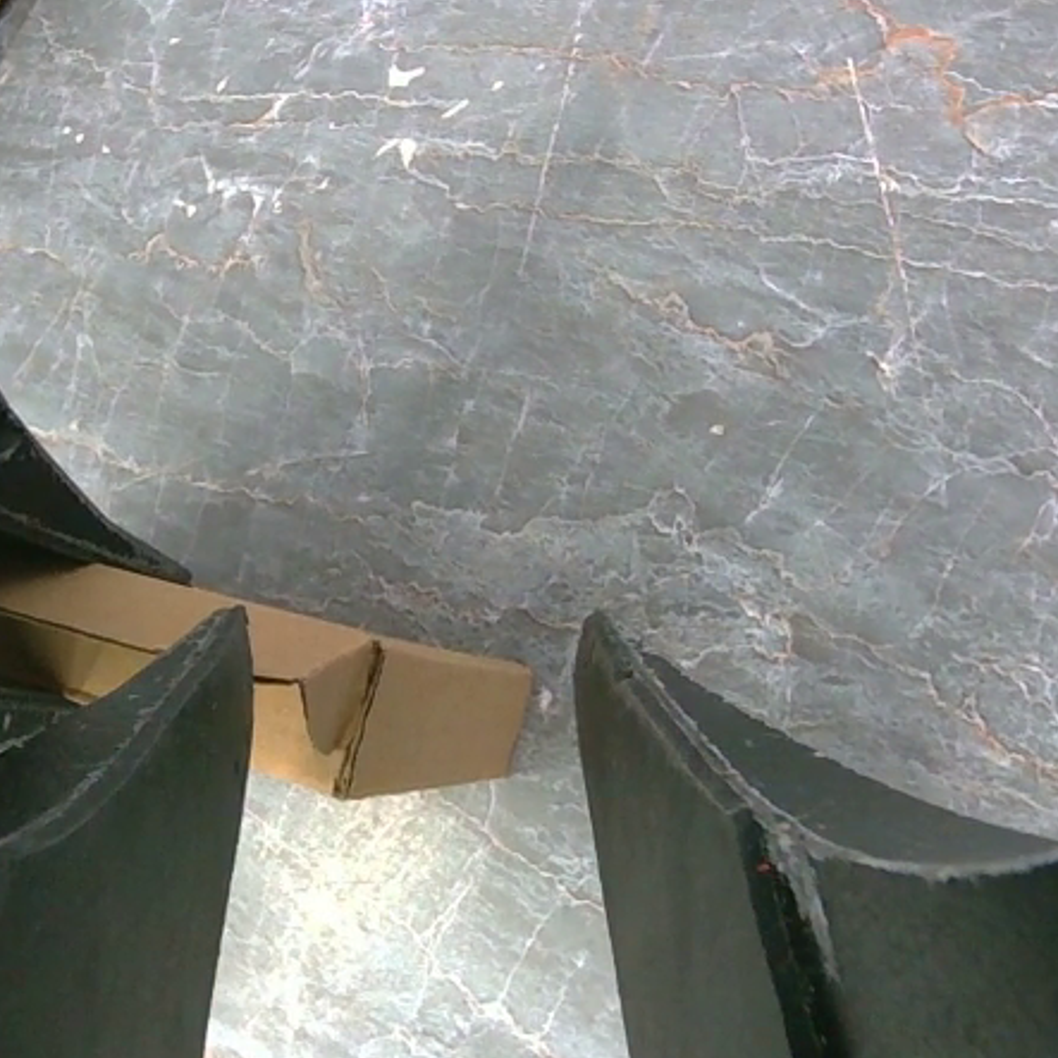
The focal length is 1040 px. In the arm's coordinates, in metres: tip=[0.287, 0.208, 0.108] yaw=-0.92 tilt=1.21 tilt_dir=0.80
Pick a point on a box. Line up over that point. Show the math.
Box: at (388, 715)
Where the gripper would land: (573, 702)
Gap right in the image ≈ -0.014 m
Gap up in the image ≈ -0.010 m
Image right, in the arm's axes = (cos(yaw), sin(yaw)) = (cos(-0.92), sin(-0.92)) = (0.606, -0.796)
Image up, in the arm's axes = (-sin(yaw), cos(yaw)) = (0.796, 0.606)
Move = gap right * image right + gap up * image up = -0.014 * (0.606, -0.796) + (-0.010) * (0.796, 0.606) = (-0.016, 0.005) m
New position = tip + move = (0.287, 0.208) + (-0.016, 0.005) = (0.271, 0.213) m
Length of the move = sqrt((-0.016)^2 + 0.005^2) = 0.017 m
Lined up before the move (within 0.02 m)? 0.017 < 0.02, so yes
